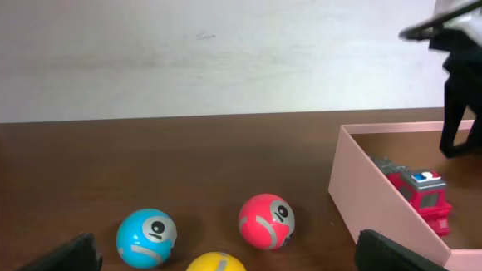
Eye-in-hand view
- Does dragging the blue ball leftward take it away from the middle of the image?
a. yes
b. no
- a
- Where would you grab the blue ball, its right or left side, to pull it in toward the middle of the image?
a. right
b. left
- a
